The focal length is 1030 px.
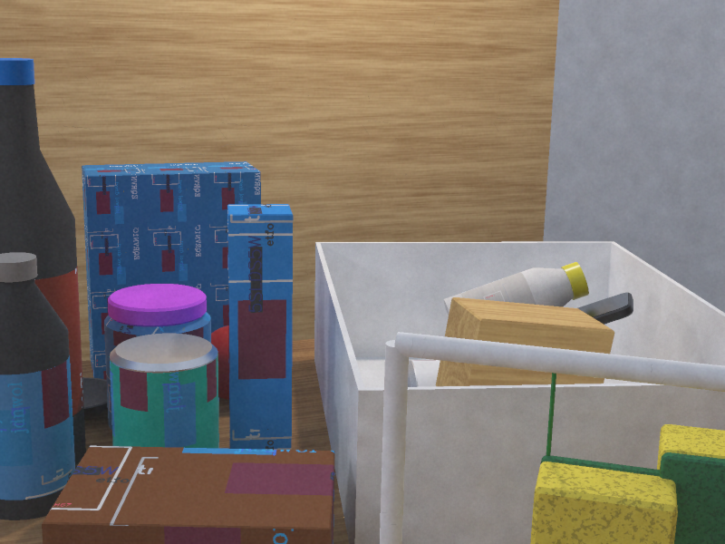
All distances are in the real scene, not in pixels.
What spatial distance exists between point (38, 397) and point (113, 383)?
0.162 feet

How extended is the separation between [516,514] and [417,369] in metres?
0.167

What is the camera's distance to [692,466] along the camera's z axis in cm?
43.1

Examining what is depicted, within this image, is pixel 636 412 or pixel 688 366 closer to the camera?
pixel 688 366

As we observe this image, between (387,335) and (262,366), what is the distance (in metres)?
0.281

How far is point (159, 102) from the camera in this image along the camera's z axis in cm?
124.3

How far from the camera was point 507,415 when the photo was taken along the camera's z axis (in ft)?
2.069

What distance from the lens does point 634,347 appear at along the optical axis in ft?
3.177

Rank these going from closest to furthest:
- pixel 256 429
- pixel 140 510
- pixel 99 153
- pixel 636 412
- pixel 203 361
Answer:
pixel 140 510, pixel 636 412, pixel 203 361, pixel 256 429, pixel 99 153

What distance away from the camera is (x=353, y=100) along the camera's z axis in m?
1.332

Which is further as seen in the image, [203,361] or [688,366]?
[203,361]

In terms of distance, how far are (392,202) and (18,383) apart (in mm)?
778

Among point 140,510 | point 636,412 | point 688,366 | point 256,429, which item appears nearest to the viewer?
point 688,366

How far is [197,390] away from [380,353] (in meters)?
0.361

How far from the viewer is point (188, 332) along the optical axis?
80.7cm

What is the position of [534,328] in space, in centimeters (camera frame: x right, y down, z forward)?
(11.7, 3.9, 70.1)

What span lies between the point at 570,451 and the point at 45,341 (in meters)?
0.347

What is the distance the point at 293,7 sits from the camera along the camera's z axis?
1274 mm

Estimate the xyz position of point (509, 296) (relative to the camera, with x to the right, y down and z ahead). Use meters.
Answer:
(0.122, 0.020, 0.853)

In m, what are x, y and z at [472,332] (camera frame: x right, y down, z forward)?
(0.075, 0.041, 0.700)

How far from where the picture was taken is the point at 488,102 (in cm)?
140.2

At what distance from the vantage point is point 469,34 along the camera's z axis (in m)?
1.368
